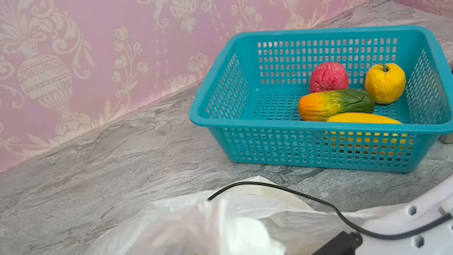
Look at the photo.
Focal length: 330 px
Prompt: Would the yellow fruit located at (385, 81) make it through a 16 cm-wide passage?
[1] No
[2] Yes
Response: [2]

